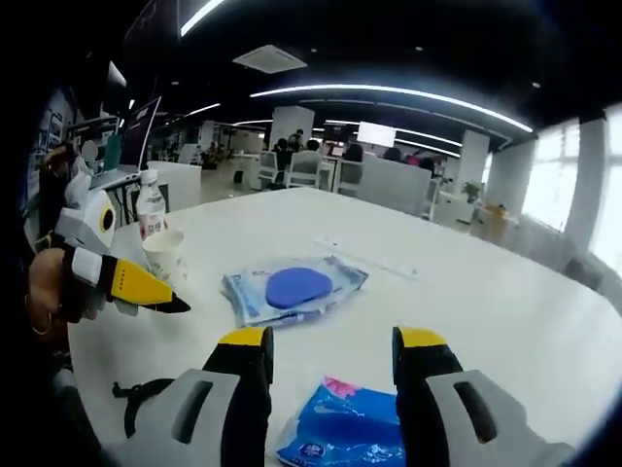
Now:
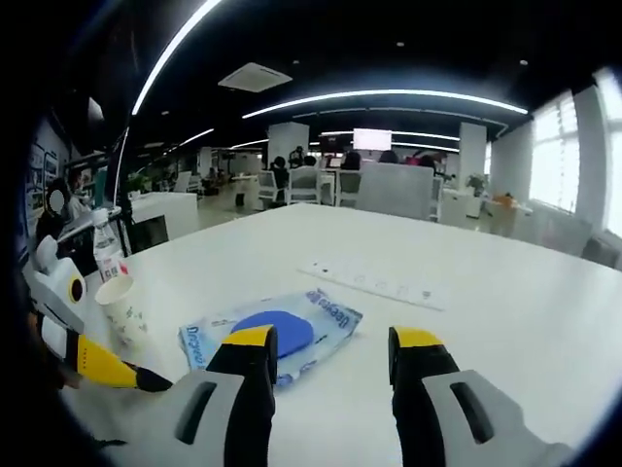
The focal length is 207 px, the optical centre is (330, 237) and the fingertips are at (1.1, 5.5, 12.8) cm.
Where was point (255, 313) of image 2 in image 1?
[286, 268]
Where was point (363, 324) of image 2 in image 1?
[368, 284]
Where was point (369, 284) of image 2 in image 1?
[371, 258]
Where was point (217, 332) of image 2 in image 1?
[257, 281]
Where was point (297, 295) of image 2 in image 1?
[318, 258]
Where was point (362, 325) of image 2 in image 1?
[367, 283]
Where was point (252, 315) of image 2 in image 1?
[284, 269]
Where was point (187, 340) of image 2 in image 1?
[233, 284]
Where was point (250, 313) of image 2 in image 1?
[282, 268]
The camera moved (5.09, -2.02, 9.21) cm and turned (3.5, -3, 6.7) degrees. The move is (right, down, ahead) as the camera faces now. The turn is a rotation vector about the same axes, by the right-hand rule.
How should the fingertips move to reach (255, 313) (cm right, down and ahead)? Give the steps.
Match in image 1: (286, 268)
Lens distortion: too large to triangulate
Depth ≈ 24.4 cm
Right of the camera ≈ -9.9 cm
Down from the camera ≈ 10.0 cm
Offset = (right, down, depth) - fingertips = (-9.9, 10.0, 24.4) - (1.1, 5.5, 12.8) = (-11.0, 4.5, 11.6) cm
Would the fingertips close on that exact spot? no
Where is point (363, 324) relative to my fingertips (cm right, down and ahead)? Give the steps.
Match in image 1: (368, 284)
Lens distortion: too large to triangulate
Depth ≈ 26.1 cm
Right of the camera ≈ 4.5 cm
Down from the camera ≈ 11.9 cm
Offset = (right, down, depth) - fingertips = (4.5, 11.9, 26.1) - (1.1, 5.5, 12.8) = (3.4, 6.4, 13.3) cm
Would the fingertips close on that exact spot? no
